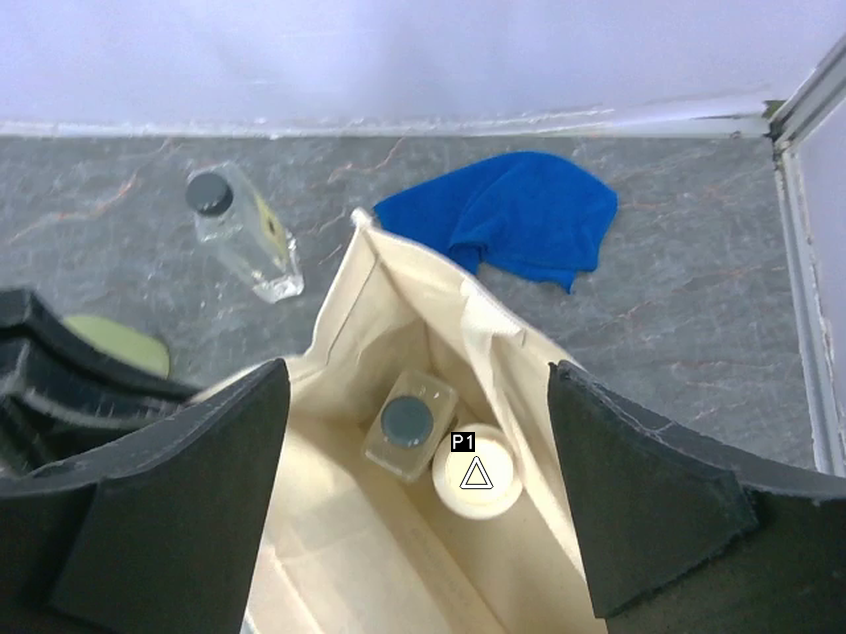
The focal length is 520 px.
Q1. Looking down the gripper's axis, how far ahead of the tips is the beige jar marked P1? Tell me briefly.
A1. About 0.061 m, forward only.

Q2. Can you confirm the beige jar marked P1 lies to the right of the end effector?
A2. yes

